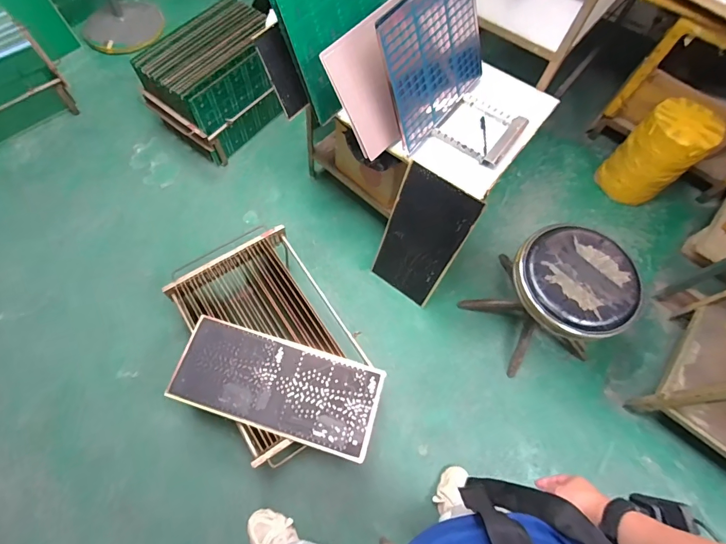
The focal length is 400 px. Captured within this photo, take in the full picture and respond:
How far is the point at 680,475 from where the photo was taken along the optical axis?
1241 mm

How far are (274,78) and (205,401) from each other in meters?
0.846

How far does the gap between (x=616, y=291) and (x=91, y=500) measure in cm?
150.6

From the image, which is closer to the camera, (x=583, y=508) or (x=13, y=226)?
(x=583, y=508)

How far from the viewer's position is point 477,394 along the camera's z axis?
1.308 m

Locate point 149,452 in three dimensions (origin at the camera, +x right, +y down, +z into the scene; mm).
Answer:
(-612, 514, 1134)

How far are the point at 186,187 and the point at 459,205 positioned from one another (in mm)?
1042

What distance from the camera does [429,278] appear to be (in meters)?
1.286

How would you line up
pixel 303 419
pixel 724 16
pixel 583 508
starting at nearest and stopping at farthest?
1. pixel 583 508
2. pixel 303 419
3. pixel 724 16

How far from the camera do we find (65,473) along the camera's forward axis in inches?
43.76

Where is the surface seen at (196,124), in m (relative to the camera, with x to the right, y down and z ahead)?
(-0.585, -0.520, 1.339)

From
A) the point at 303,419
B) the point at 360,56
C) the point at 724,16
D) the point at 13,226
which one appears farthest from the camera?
the point at 13,226

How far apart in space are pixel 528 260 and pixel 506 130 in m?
0.350

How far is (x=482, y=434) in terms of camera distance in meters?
1.256

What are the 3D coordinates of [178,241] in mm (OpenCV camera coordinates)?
(-669, -112, 1396)

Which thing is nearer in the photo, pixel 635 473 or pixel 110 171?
pixel 635 473

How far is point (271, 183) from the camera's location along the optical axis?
1553 mm

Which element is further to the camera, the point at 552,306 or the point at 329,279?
the point at 329,279

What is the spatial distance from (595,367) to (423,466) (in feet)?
2.101

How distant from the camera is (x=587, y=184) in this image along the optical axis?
1.600 meters

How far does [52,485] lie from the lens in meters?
1.101

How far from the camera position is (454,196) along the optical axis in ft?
3.348

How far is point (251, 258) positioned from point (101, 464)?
71.6 centimetres
